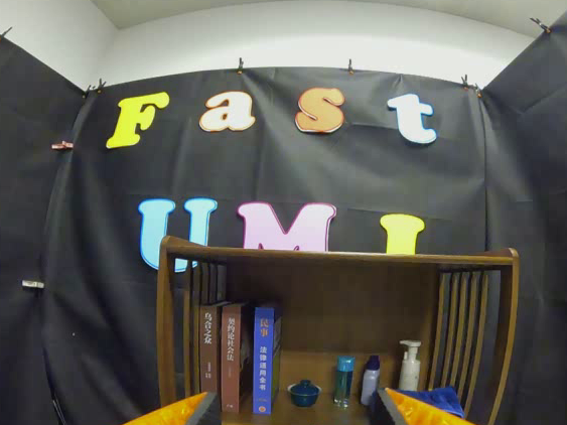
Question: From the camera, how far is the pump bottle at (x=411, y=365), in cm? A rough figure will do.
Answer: Approximately 60 centimetres.

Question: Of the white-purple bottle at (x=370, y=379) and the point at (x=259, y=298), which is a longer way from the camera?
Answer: The point at (x=259, y=298).

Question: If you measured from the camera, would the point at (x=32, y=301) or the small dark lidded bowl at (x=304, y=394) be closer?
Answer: The small dark lidded bowl at (x=304, y=394).

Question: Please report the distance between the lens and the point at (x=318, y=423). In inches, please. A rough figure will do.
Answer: Approximately 20 inches.

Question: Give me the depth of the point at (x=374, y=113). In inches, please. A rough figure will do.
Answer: Approximately 51 inches.

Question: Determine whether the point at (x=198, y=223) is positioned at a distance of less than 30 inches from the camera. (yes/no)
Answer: No.

